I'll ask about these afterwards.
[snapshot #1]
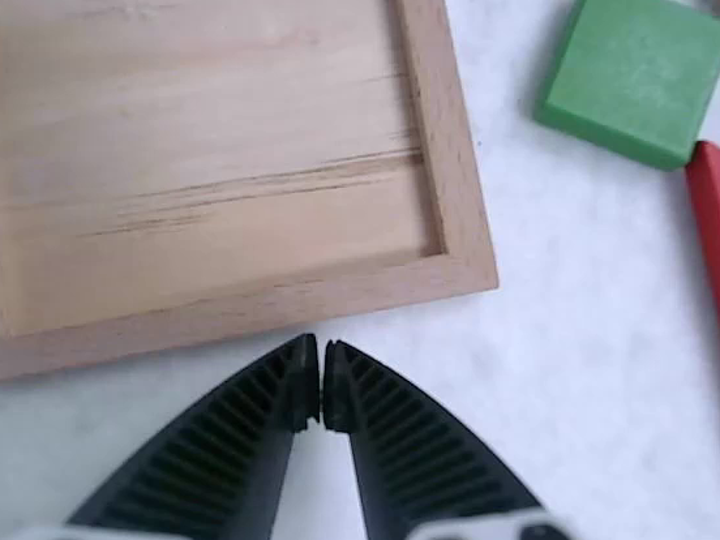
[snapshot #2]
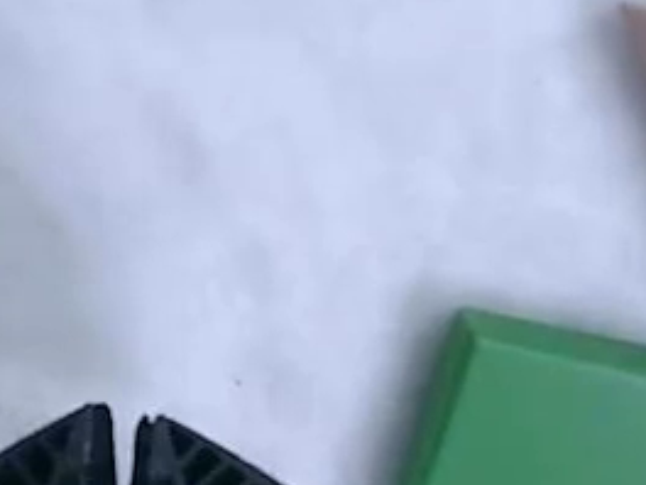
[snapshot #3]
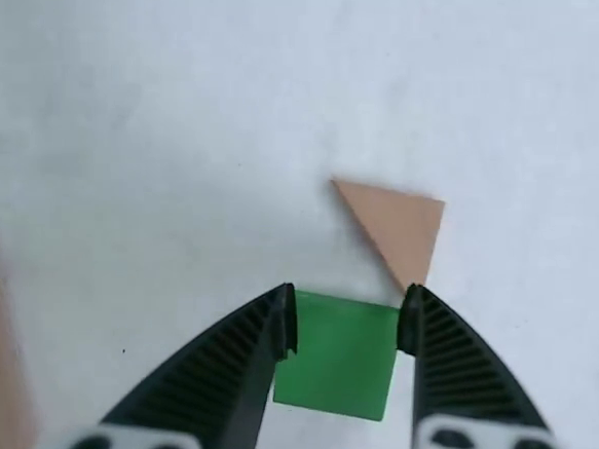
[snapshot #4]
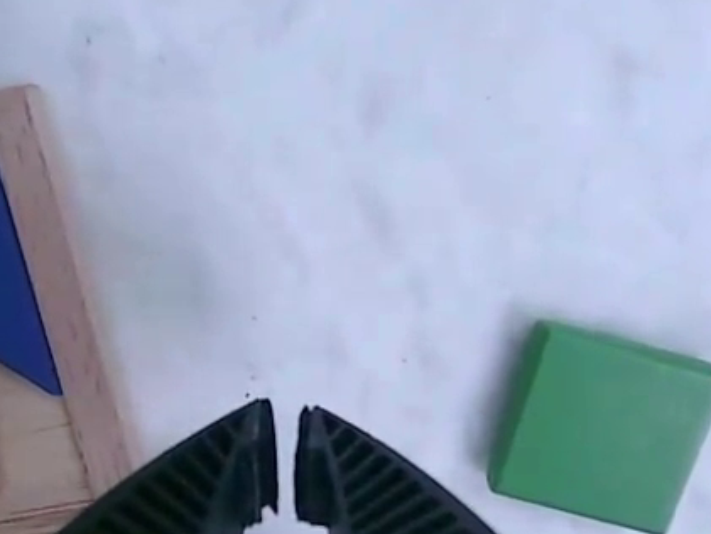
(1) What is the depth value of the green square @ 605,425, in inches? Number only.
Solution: 5.8
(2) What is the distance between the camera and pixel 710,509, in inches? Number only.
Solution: 6.3
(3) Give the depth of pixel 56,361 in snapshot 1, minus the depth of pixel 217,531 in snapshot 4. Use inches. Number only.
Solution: 1.2
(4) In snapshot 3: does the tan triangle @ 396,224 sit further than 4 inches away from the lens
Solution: yep
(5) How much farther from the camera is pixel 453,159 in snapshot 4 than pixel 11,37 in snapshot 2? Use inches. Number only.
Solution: 1.2
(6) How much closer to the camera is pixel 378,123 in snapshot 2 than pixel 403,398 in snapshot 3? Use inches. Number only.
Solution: 1.1
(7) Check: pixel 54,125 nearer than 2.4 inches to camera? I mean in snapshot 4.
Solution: nope
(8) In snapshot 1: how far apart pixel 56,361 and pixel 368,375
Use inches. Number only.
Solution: 2.8
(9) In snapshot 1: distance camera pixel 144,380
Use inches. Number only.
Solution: 5.2
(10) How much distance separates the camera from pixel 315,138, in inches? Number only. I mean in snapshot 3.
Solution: 5.5
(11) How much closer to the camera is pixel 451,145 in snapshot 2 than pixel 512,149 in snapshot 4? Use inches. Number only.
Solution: 0.8
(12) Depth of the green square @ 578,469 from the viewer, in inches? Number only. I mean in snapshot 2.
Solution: 5.2
